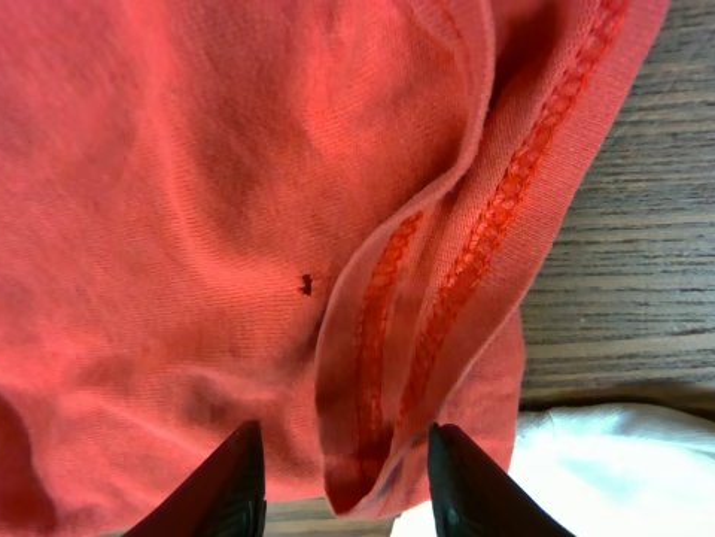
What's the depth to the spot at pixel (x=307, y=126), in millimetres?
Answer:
Its depth is about 90 millimetres.
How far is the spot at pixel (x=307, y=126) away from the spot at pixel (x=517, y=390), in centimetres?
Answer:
Roughly 7.1 centimetres.
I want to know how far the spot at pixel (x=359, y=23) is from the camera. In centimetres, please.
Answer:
The camera is 8.0 centimetres from the spot at pixel (x=359, y=23).
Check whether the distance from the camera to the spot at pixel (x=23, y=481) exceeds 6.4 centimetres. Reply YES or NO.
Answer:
YES.
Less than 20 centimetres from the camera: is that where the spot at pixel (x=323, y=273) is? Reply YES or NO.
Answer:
YES.
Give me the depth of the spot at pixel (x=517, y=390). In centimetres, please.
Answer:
10.5 centimetres.
